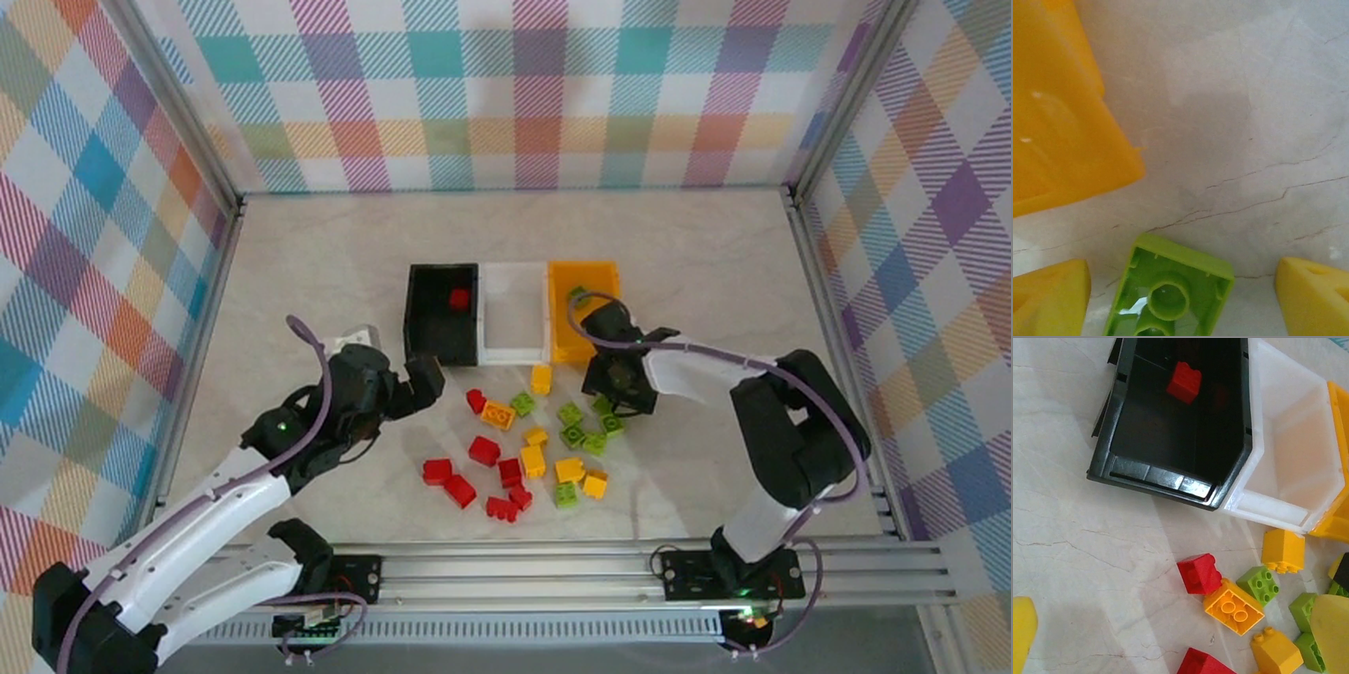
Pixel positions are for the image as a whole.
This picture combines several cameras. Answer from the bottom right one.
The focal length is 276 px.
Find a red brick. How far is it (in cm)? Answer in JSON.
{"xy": [1199, 574], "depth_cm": 23.7}
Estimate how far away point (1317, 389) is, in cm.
32.2
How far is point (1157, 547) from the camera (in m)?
0.260
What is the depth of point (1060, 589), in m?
0.214
